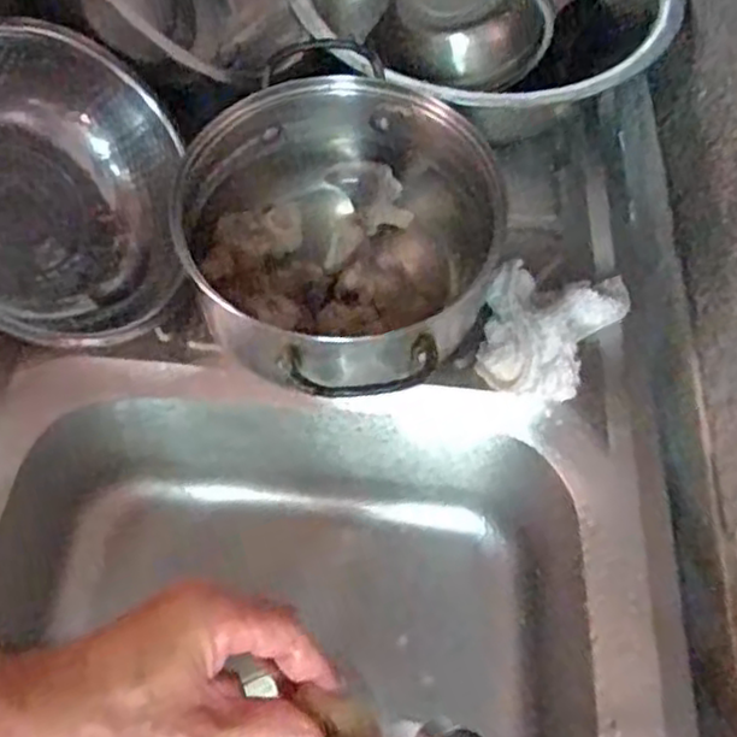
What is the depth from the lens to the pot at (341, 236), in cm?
59.8
